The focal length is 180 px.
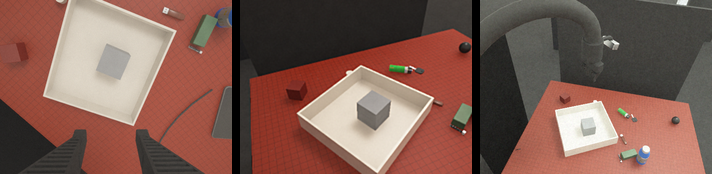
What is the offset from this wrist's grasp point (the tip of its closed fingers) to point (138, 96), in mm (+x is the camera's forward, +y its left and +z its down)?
(344, -64, -11)

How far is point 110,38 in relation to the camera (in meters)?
0.425

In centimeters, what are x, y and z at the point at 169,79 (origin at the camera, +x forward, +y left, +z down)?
(46.1, -13.9, -2.0)

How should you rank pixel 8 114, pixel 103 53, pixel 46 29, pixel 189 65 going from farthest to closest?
1. pixel 8 114
2. pixel 189 65
3. pixel 46 29
4. pixel 103 53

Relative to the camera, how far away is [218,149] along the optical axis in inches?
20.82

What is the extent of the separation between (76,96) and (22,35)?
0.631 feet

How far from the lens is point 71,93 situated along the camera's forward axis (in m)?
0.465

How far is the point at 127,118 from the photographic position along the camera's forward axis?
1.513 feet

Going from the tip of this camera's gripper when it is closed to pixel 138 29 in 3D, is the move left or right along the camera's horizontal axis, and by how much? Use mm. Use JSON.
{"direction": "right", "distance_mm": 57}

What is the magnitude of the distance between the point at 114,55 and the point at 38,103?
0.824 feet

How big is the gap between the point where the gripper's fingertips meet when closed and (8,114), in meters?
0.798

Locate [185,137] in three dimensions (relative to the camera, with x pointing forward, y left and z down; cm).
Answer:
(51.4, -20.1, 14.6)

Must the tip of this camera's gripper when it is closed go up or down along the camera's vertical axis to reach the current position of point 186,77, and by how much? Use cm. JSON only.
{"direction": "up", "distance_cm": 5.9}

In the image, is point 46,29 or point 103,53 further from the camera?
point 46,29

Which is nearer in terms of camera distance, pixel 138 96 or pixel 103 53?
pixel 103 53

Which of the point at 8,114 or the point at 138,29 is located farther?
the point at 8,114

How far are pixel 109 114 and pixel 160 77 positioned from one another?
160mm

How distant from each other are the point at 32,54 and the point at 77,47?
113 millimetres

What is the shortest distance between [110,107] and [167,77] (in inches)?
6.67

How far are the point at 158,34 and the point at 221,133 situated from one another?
1.083 ft

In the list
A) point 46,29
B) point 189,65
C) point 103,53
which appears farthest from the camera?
point 189,65

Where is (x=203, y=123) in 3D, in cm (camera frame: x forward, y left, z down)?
(50.1, -24.5, 10.3)

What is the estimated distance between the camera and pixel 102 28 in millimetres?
418

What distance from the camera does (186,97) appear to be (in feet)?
1.563

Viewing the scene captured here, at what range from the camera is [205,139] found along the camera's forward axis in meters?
0.517

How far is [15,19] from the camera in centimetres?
41.2

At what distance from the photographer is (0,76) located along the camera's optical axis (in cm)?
45.2
